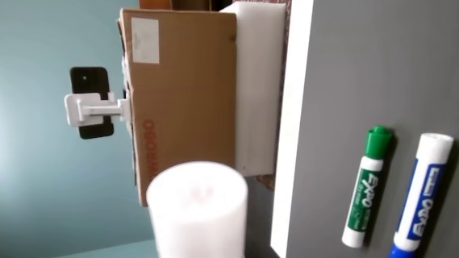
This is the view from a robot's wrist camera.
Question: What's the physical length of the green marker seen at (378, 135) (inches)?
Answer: Approx. 4.7in.

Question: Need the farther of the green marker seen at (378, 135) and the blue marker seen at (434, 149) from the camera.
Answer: The green marker.

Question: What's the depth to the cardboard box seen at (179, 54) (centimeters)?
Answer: Approx. 59.8cm.

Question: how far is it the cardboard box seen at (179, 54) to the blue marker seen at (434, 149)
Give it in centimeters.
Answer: Approx. 51.3cm.

